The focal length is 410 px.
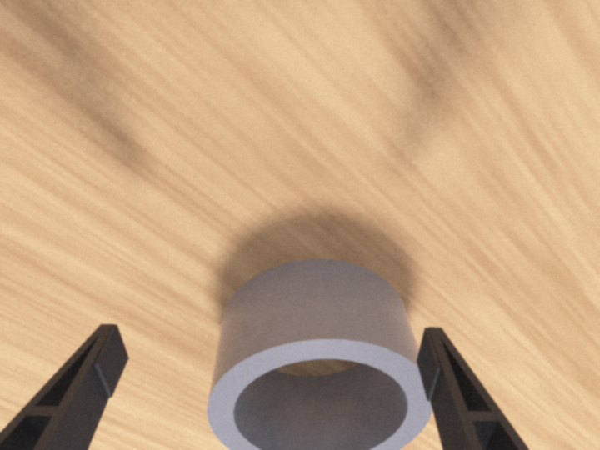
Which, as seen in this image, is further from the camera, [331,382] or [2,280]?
[331,382]

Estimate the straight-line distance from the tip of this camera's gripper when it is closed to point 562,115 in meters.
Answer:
0.138

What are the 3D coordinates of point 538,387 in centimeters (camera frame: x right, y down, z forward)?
(14.8, 10.1, 25.4)

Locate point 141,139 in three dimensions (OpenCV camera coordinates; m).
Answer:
(-0.061, -0.033, 0.157)

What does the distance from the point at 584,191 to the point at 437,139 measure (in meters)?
0.072

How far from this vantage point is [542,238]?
0.623 ft

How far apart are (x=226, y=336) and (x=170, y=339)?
0.053 metres

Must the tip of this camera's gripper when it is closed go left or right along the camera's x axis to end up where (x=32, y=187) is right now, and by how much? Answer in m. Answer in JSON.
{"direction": "left", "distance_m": 0.100}

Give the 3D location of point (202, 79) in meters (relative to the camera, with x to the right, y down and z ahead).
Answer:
(-0.035, -0.052, 0.146)

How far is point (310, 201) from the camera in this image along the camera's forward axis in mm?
175

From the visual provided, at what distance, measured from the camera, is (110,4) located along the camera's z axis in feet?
0.433

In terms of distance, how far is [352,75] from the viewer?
147 millimetres

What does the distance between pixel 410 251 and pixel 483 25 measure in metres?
0.096

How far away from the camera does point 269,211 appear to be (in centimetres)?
17.7

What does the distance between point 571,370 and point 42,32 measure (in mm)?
309

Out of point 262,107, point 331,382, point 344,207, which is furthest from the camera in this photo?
point 331,382

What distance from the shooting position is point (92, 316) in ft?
0.682

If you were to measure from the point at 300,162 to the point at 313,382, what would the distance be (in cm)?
13.7

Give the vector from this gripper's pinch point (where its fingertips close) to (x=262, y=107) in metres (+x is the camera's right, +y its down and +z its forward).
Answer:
(-0.005, -0.081, 0.020)

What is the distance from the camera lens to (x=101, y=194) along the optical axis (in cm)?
17.0

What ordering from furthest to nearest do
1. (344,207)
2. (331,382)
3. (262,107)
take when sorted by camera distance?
(331,382), (344,207), (262,107)

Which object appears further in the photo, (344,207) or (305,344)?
(344,207)

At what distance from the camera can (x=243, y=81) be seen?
0.481 ft

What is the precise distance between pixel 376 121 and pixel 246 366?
0.107 meters

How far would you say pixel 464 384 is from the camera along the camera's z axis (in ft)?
0.372

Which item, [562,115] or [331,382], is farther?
[331,382]

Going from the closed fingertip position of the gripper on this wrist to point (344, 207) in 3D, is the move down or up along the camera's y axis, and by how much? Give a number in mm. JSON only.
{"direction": "up", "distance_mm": 45}
